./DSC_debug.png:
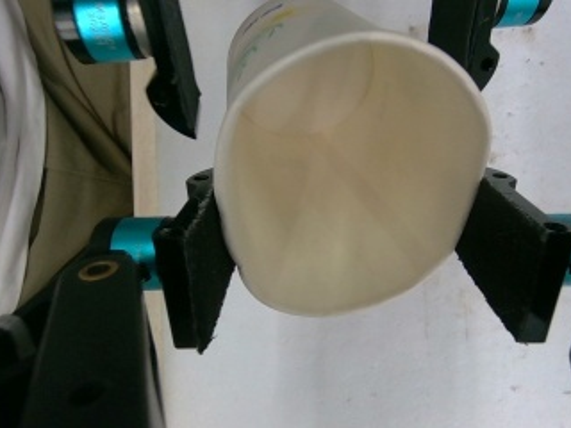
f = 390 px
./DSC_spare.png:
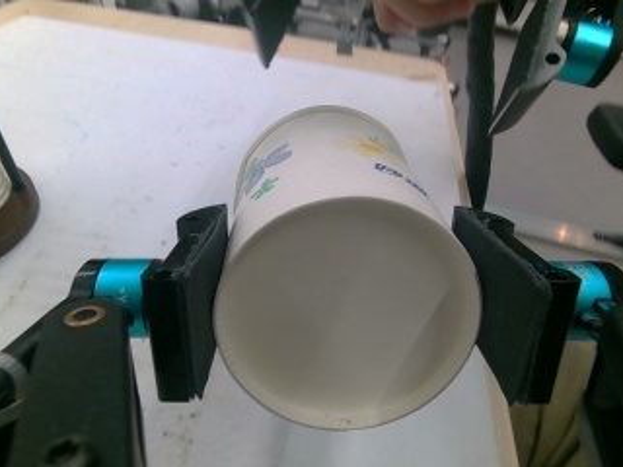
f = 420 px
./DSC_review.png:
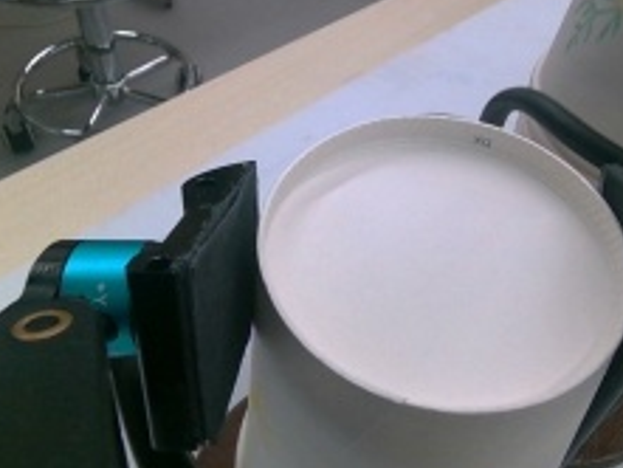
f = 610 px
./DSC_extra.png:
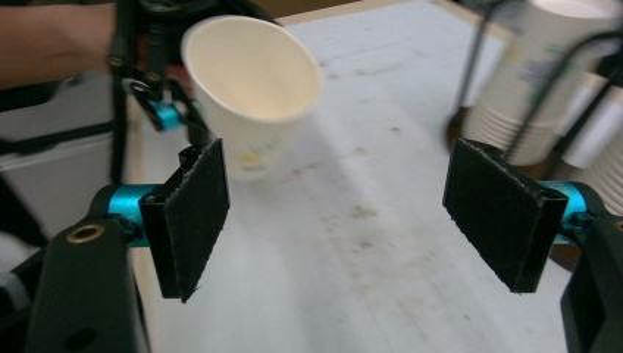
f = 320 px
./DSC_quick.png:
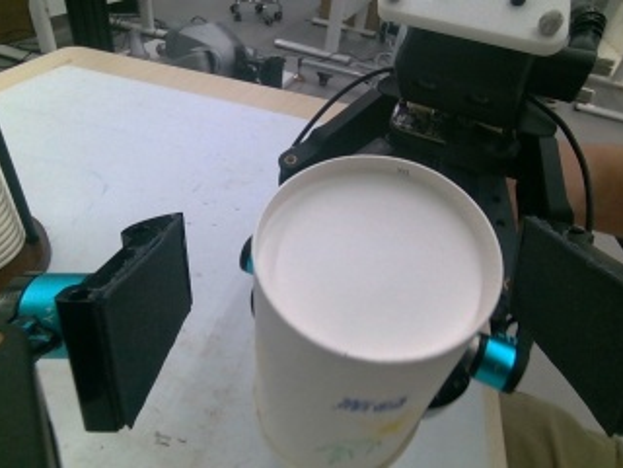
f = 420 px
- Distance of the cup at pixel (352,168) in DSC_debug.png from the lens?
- 11.8 cm
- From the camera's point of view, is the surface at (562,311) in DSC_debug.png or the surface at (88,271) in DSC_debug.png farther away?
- The surface at (562,311) in DSC_debug.png
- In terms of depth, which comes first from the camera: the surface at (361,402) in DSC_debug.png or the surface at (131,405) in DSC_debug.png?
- The surface at (131,405) in DSC_debug.png
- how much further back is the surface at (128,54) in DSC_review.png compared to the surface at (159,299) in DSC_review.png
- 127.6 cm
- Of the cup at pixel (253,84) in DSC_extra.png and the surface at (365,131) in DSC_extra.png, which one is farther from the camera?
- The surface at (365,131) in DSC_extra.png
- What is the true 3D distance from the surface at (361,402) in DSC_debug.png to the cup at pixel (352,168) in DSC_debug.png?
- 14.8 cm
